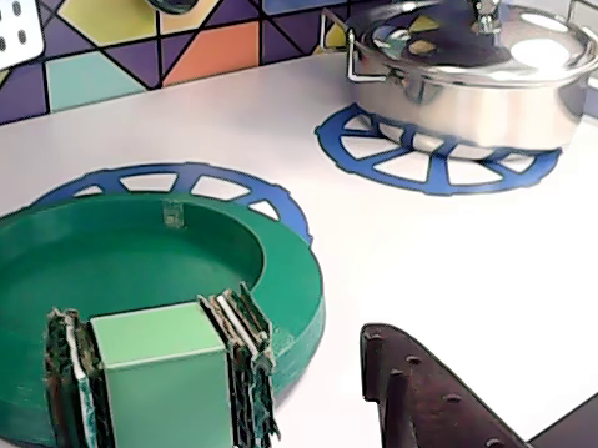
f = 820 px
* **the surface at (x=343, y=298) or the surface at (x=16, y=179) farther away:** the surface at (x=16, y=179)
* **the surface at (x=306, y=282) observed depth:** 9.8 in
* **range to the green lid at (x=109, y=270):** 11.0 in
